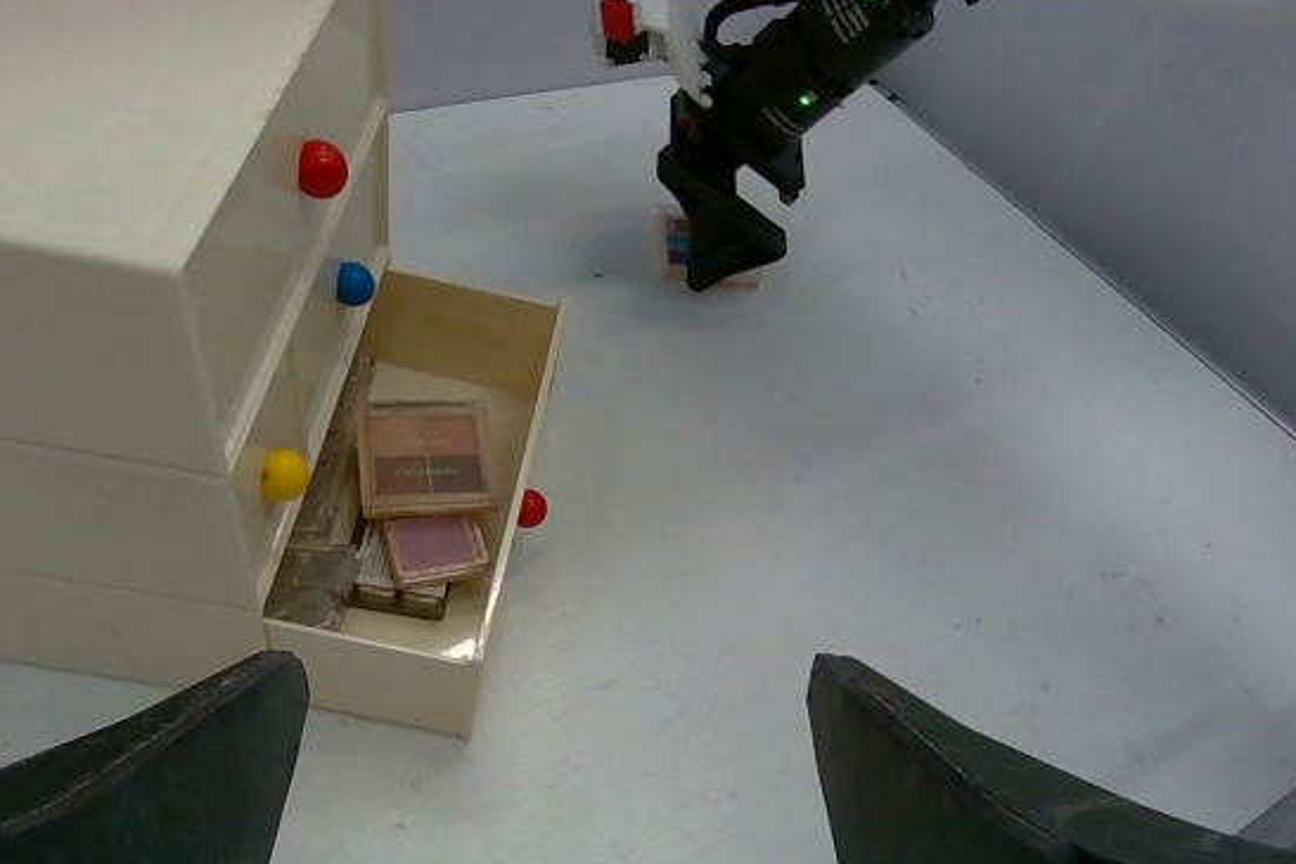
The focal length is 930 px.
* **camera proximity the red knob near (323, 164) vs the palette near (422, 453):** The red knob.
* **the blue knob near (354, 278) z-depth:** 16 in.
